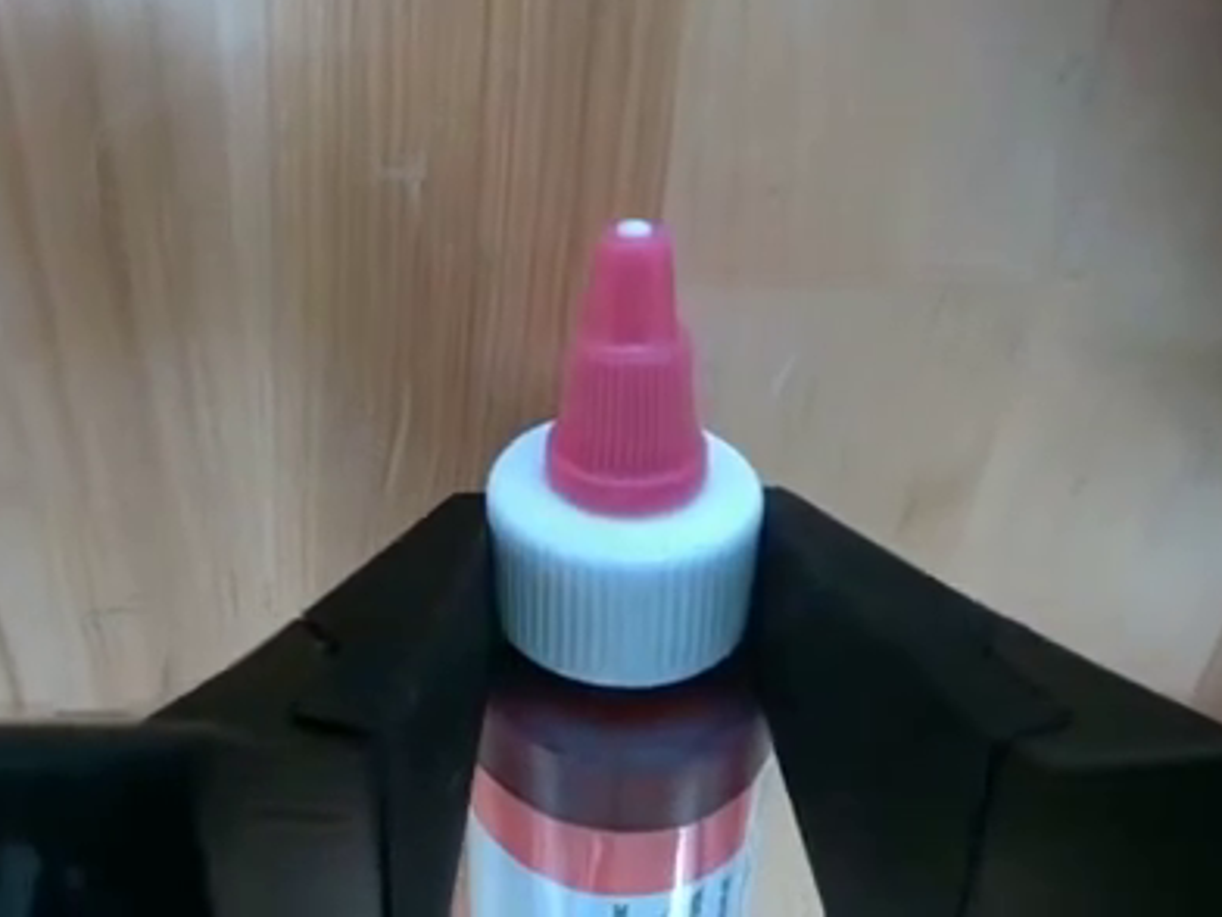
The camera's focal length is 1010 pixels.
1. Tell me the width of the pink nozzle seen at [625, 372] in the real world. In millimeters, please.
about 11 mm
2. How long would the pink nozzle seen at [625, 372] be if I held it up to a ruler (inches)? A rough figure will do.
about 1 in
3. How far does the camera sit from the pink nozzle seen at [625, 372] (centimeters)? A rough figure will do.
about 9 cm
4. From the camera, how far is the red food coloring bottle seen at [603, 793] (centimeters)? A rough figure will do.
about 9 cm
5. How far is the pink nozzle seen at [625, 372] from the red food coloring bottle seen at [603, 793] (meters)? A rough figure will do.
about 0.04 m
